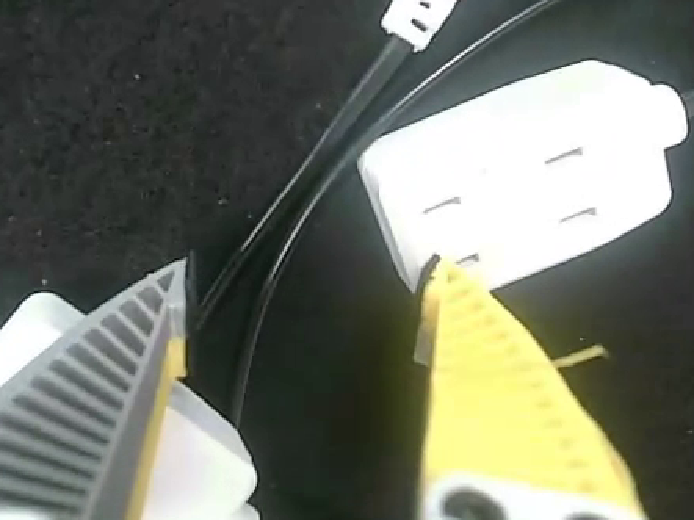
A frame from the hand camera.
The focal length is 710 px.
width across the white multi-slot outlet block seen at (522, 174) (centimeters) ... 3.0
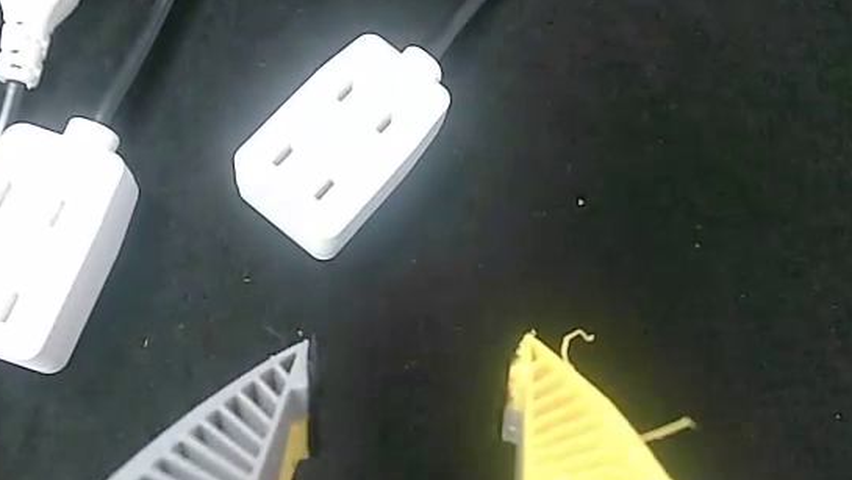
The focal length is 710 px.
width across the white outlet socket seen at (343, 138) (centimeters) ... 3.1
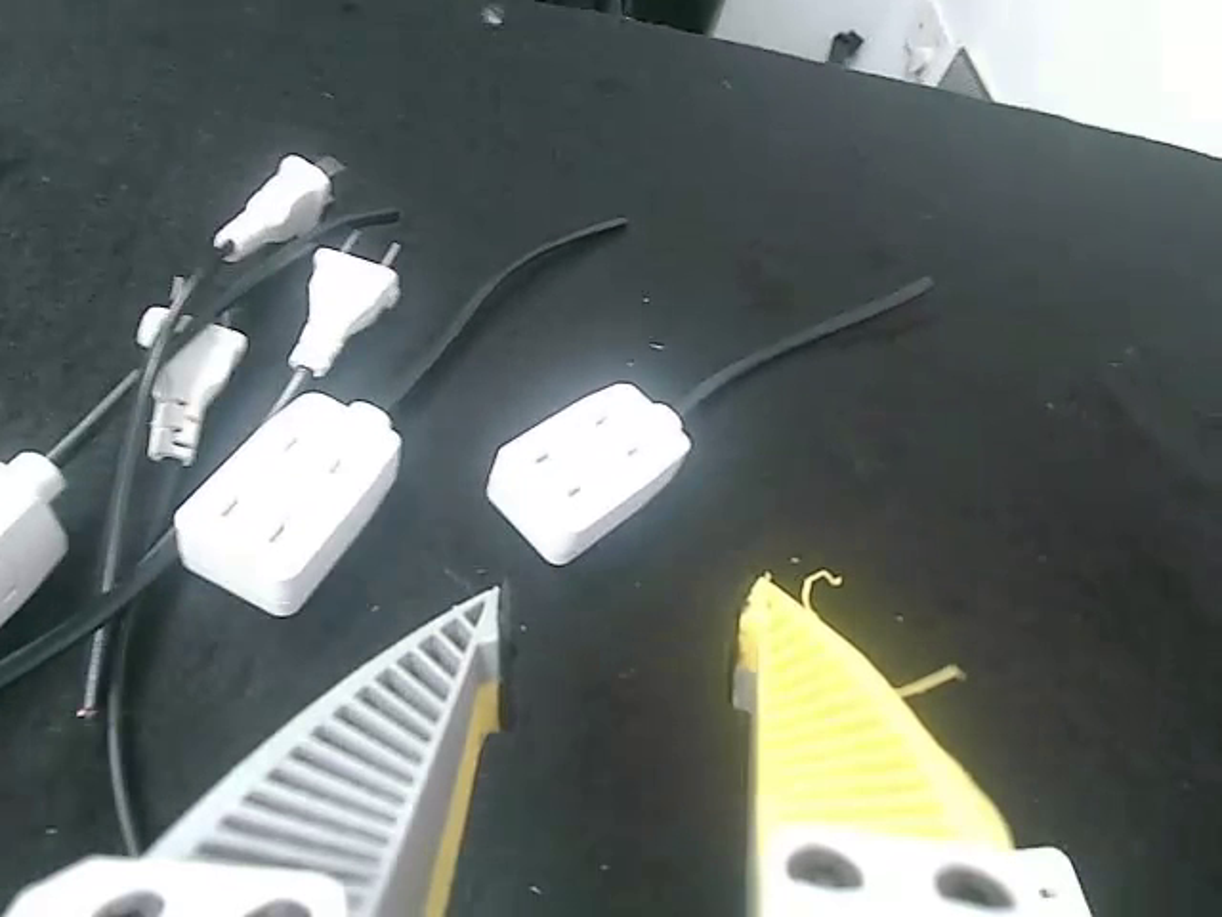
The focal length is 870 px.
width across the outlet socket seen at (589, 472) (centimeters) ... 3.2
